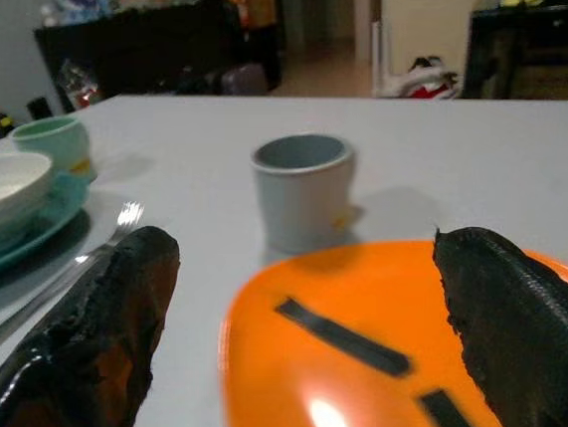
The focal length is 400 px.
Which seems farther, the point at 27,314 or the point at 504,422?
the point at 27,314

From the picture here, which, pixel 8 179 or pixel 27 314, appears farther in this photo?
pixel 8 179

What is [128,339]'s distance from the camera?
0.071 m

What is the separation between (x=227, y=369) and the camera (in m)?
0.230

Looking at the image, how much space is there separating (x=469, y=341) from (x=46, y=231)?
411 mm

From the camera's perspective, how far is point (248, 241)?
0.358 metres

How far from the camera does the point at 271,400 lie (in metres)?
0.220

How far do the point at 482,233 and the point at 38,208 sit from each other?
0.415m

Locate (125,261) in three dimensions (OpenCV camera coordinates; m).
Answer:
(-0.030, 0.009, 0.076)

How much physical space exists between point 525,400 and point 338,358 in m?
0.183

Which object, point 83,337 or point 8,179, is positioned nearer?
point 83,337

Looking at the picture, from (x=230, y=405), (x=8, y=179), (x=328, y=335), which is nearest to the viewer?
(x=230, y=405)

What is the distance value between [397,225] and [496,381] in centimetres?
29.0

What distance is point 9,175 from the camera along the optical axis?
42.1 centimetres

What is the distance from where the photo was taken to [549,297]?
0.066 metres

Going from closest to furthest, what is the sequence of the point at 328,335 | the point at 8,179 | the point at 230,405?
1. the point at 230,405
2. the point at 328,335
3. the point at 8,179

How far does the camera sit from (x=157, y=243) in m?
0.090

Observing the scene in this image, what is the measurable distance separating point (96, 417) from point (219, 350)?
0.201 m

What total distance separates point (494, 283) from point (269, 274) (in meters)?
0.224

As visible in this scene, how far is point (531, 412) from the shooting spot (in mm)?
67

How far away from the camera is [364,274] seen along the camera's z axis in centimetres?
29.6

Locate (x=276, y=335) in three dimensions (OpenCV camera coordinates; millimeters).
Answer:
(-5, 79, 258)

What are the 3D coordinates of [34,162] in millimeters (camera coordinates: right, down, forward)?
(-269, -55, 426)
